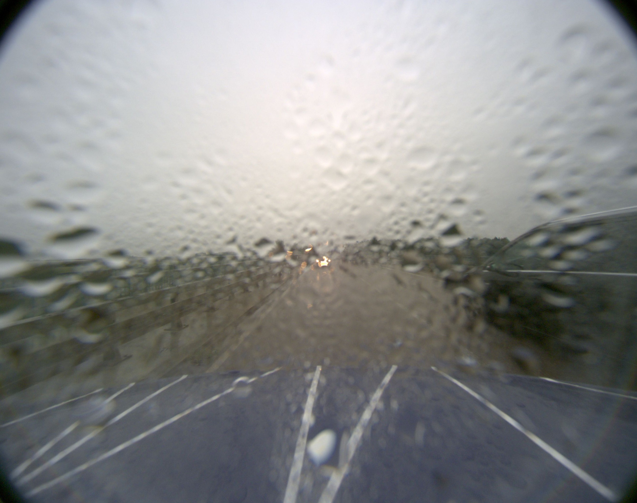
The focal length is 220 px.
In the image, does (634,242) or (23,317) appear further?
(23,317)

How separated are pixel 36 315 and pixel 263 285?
23.5ft

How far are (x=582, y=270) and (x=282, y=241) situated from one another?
5872cm

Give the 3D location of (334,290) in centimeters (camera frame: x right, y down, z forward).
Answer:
(57, 148, 896)

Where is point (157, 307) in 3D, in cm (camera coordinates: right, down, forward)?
(-279, 92, 384)

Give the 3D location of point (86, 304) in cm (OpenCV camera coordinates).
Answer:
(-538, 116, 515)

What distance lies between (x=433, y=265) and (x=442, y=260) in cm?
83

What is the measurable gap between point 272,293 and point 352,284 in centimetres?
382

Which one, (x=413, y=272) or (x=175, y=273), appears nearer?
(x=175, y=273)

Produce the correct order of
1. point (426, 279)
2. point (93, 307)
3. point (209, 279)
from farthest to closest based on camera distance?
point (426, 279)
point (209, 279)
point (93, 307)

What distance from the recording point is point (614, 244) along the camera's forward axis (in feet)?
7.97

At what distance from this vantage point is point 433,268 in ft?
46.7

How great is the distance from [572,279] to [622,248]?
0.50 meters

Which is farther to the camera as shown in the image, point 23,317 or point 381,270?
point 381,270

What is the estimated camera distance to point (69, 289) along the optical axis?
15.9 ft

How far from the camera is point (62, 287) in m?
4.71

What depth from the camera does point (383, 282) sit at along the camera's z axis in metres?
10.9

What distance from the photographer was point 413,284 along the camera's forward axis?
392 inches

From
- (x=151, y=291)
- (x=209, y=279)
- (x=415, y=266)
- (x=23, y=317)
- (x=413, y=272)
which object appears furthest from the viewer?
(x=415, y=266)

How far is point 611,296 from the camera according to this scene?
2.25 metres

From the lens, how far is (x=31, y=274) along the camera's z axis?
4.27 meters

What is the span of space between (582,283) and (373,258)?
2838 cm

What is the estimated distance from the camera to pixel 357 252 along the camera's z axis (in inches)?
1126
